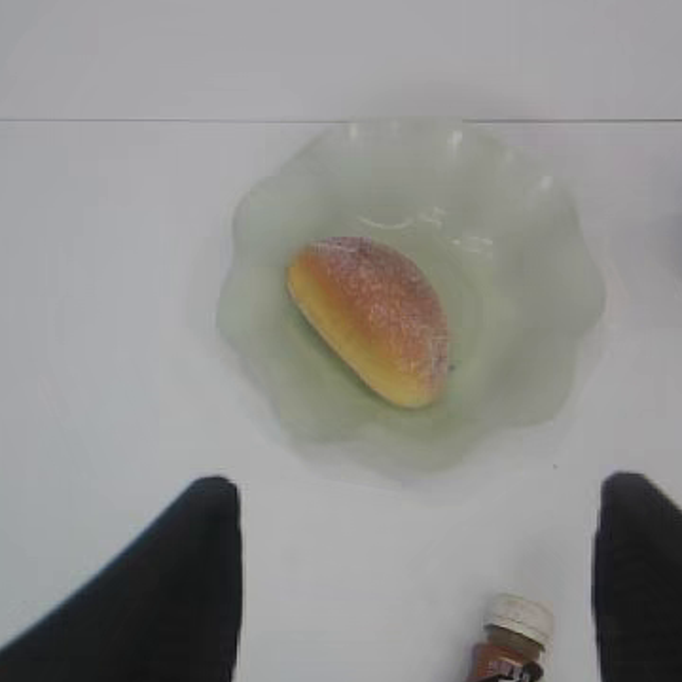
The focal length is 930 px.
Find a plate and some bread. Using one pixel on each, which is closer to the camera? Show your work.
Plate: pixel (436, 190), depth ≈ 58.9 cm
Bread: pixel (366, 298), depth ≈ 51.0 cm
Depths: 51.0 < 58.9
Answer: bread
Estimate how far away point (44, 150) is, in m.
0.62
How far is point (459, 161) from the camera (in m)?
0.58
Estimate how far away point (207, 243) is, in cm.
59.4
